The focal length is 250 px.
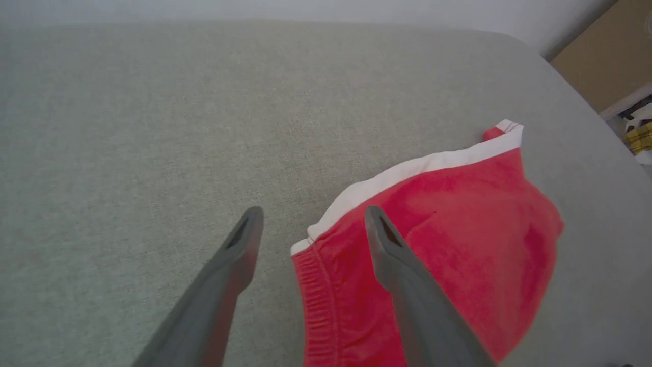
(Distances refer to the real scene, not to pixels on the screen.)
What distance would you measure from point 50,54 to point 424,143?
1.333 ft

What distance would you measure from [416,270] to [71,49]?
14.97 inches

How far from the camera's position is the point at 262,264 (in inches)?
7.05

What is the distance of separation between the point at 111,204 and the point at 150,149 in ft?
0.17

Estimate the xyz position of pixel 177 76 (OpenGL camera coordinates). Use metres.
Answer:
(-0.150, 0.104, -0.253)

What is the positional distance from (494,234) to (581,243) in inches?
6.34

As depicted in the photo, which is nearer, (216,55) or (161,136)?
(161,136)

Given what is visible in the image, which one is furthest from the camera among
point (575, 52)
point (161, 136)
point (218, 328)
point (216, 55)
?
point (575, 52)

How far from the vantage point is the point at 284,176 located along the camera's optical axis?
215 mm

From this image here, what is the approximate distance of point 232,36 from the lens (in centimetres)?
31.0

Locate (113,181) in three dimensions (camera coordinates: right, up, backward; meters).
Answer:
(-0.158, -0.003, -0.183)

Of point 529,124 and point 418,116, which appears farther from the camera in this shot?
point 529,124

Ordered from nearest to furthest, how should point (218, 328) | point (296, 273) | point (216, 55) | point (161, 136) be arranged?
point (218, 328) < point (296, 273) < point (161, 136) < point (216, 55)

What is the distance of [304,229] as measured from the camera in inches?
7.77

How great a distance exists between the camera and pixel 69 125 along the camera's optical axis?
0.655 ft

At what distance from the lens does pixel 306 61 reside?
312mm

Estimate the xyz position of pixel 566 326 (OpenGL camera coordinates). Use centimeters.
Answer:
(22.4, -13.8, -21.9)

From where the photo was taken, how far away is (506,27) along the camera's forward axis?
65.7cm

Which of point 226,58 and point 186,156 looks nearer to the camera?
point 186,156

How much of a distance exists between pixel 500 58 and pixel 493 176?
338mm

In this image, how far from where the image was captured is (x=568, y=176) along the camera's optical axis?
12.73 inches

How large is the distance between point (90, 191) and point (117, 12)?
364 millimetres

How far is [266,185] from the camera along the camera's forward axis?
8.17 inches
